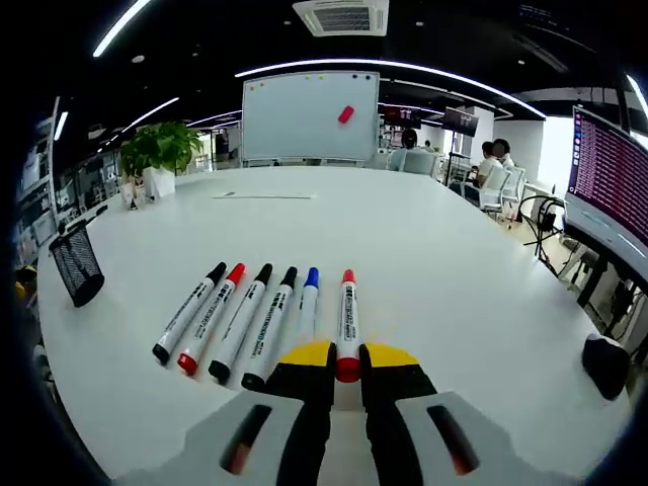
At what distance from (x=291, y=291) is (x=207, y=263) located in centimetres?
13.4

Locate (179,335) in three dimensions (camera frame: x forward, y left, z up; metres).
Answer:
(0.127, 0.132, -0.073)

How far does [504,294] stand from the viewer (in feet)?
0.63

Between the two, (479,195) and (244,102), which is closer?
(244,102)

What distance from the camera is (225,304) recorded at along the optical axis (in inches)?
6.60

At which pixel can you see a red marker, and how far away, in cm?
(348, 314), 14.5 cm

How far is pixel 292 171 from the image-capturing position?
0.84m

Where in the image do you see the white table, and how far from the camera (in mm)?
(435, 253), 273 mm

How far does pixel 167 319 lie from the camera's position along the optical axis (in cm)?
14.4

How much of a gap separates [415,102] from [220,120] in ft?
18.15

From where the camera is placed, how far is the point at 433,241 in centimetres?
30.6

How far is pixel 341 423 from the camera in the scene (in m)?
0.09

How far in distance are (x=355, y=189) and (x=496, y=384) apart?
0.54m

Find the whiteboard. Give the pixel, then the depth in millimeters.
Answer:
[308,114], 1118 millimeters

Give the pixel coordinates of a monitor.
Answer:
[613,162]

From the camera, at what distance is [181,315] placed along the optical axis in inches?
5.44

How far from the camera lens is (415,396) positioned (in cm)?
5.7

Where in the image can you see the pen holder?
[77, 266]

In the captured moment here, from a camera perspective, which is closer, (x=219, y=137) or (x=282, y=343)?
(x=282, y=343)

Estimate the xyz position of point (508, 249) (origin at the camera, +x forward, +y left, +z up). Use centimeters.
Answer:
(29.3, -30.1, -0.4)

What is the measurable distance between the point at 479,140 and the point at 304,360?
6848 millimetres

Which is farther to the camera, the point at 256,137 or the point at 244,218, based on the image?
the point at 256,137
